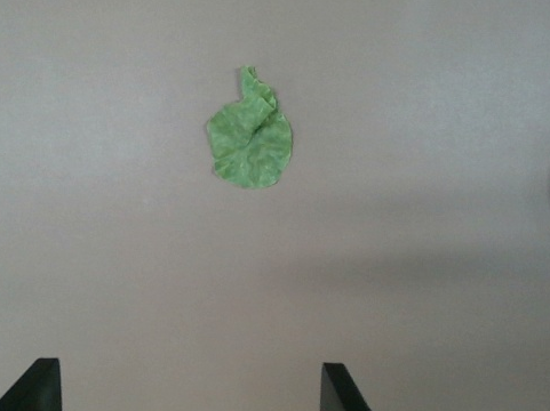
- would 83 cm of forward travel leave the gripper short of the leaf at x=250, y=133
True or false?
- False.
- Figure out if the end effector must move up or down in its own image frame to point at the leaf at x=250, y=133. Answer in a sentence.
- From the wrist cam's viewpoint, getting the tool on the leaf at x=250, y=133 means going up.
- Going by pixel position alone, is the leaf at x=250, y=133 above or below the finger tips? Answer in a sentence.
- The leaf at x=250, y=133 appears above the finger tips in the picture.
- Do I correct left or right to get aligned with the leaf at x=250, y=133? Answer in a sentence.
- With the gripper as reference, the leaf at x=250, y=133 sits to the right.
